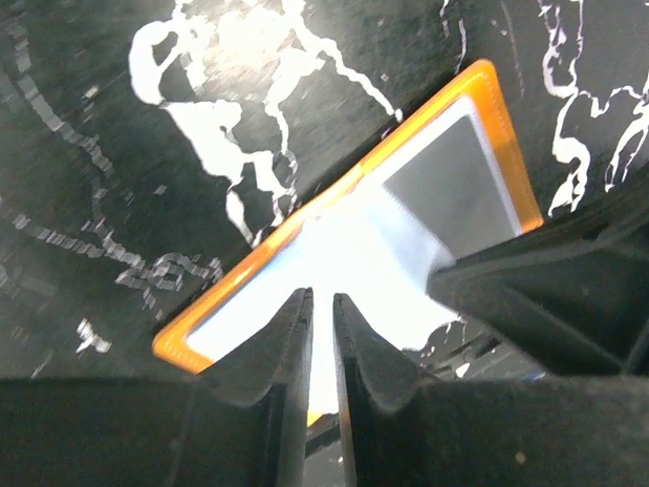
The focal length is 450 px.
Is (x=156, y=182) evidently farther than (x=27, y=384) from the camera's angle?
Yes

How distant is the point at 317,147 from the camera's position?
15.4 cm

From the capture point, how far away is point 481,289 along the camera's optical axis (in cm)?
17.9

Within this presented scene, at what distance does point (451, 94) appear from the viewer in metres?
0.156

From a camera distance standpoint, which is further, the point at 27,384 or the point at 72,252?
the point at 72,252

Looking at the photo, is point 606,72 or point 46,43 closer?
point 46,43

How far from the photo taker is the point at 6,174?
0.120 metres

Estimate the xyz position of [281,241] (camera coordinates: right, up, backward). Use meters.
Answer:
(-0.016, 0.001, -0.168)

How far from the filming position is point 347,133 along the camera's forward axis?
0.156 meters

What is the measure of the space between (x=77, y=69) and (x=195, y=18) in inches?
1.28

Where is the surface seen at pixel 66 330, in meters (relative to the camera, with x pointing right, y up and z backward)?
(-0.087, -0.029, -0.153)

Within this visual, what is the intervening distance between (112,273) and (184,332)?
0.035m

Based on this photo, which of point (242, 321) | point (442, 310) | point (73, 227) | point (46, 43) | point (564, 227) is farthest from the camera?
point (442, 310)

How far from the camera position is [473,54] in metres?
0.159

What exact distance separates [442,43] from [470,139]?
39 millimetres

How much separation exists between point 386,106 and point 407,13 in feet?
0.096

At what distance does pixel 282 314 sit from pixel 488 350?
219mm

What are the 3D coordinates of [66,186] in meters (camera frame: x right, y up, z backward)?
(-0.073, 0.016, -0.127)

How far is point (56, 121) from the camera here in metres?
0.117

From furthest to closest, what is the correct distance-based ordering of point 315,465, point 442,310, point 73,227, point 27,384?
point 315,465 → point 442,310 → point 73,227 → point 27,384

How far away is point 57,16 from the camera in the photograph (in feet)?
0.346

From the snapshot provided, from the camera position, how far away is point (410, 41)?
0.146 meters

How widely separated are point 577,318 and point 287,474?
0.119 meters
